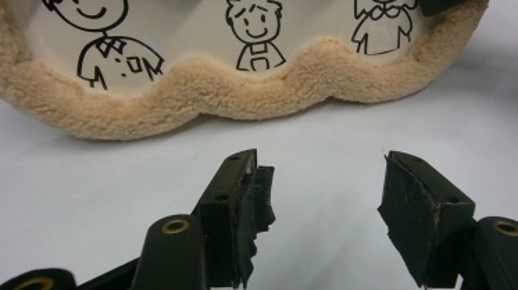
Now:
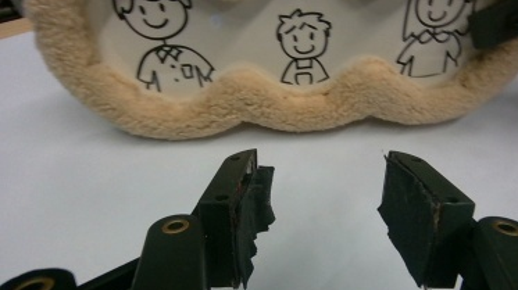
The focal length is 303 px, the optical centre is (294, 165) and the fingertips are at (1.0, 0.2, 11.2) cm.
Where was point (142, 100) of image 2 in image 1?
[86, 99]
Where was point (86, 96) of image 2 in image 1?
[18, 97]
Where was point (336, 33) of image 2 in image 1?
[288, 14]
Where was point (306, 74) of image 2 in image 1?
[261, 59]
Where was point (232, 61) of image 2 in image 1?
[182, 50]
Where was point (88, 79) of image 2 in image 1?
[18, 78]
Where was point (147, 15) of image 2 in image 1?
[81, 5]
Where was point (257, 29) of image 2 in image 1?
[205, 14]
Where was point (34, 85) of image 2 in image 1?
out of view
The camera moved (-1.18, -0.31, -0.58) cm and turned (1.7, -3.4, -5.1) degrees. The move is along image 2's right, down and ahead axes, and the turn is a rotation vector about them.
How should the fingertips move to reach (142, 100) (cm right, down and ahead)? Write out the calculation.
Same point in image 1: (86, 99)
Lens distortion: small
With the camera's turn undone = (86, 99) rotated by (-1.7, 3.4, 5.1) degrees = (119, 94)
Disparity in x = 119 - 142 = -23 px
Pixels from centre = 119 - 294 = -175 px
Depth = (focal length * move right - pixels from centre * move ahead) / disparity = (303 * (-1.18) - (-175) * (-0.58)) / (-23) = (-357.54 - 101.5) / (-23) = -459.04 / (-23) = 20.0 cm
Right of the camera = (x - centre x) * depth / focal length = (142 - 294) * 20.0 / 303 = -10.0 cm
Down from the camera = (y - centre y) * depth / focal length = (100 - 165) * 20.0 / 303 = -4.3 cm
From the fingertips = (right, down, depth) - fingertips = (-10.0, -4.3, 20.0) - (1.0, 0.2, 11.2) = (-11.0, -4.5, 8.8) cm
Between the fingers? no
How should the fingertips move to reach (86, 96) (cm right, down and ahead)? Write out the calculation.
Same point in image 1: (18, 97)
Lens distortion: small
With the camera's turn undone = (18, 97) rotated by (-1.7, 3.4, 5.1) degrees = (57, 87)
Disparity in x = 57 - 86 = -29 px
Pixels from centre = 57 - 294 = -237 px
Depth = (focal length * move right - pixels from centre * move ahead) / disparity = (303 * (-1.18) - (-237) * (-0.58)) / (-29) = (-357.54 - 137.46) / (-29) = -495 / (-29) = 17.1 cm
Right of the camera: about -11.9 cm
Down from the camera: about -4.0 cm
From the fingertips = (right, down, depth) - fingertips = (-11.9, -4.0, 17.1) - (1.0, 0.2, 11.2) = (-12.9, -4.2, 5.9) cm
Between the fingers? no
